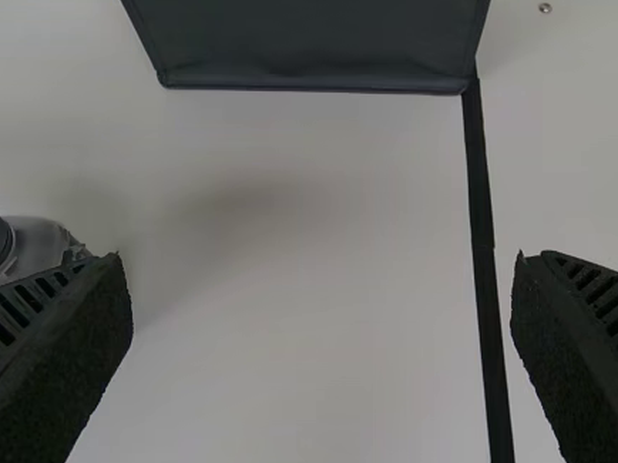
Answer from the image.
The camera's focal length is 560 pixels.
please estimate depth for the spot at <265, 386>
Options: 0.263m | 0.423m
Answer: 0.423m
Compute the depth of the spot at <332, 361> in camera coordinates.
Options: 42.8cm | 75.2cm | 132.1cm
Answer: 42.8cm
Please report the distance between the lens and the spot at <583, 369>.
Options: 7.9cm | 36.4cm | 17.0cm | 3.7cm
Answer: 7.9cm
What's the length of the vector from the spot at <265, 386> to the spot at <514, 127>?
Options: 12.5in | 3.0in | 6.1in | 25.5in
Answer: 12.5in
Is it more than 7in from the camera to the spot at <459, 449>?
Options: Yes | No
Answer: Yes
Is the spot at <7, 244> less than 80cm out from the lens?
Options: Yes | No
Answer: Yes
